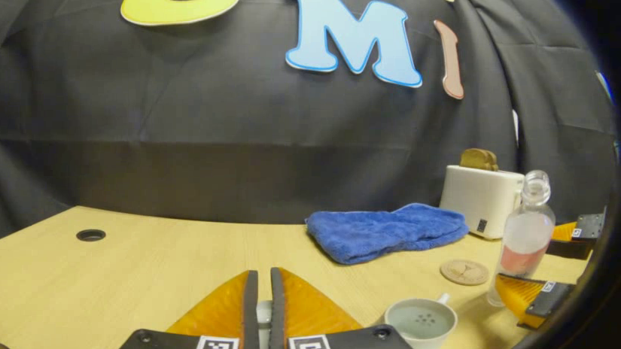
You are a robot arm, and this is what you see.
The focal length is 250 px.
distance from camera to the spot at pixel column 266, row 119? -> 0.483 m
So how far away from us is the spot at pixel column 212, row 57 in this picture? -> 0.429 m
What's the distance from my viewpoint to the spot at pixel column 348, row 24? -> 0.513 m
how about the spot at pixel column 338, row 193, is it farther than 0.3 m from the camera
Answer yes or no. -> yes
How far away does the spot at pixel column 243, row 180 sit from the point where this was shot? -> 0.487 m
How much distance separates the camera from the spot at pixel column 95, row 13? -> 0.284 m
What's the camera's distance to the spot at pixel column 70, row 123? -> 0.324 m
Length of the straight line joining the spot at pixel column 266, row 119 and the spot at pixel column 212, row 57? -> 0.200 m
